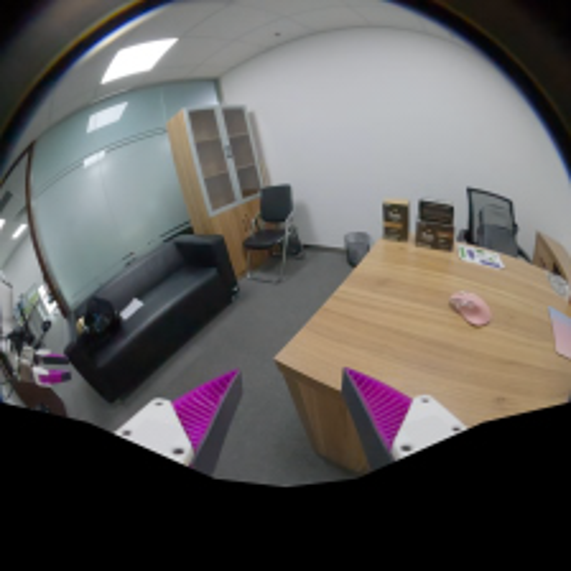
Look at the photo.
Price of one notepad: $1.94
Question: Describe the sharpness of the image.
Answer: Somewhat soft, with little fine detail.

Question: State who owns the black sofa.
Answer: The photo can't tell me that.

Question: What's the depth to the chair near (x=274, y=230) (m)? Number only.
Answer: 2.32

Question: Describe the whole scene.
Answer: This is an office with a light wooden desk on the right and a black sofa by a frosted glass wall on the left. A tall cabinet with glass doors and a dark chair stand near the far corner. Two magenta and grey gripper fingers are visible at the bottom of the view.

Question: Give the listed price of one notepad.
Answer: $1.94

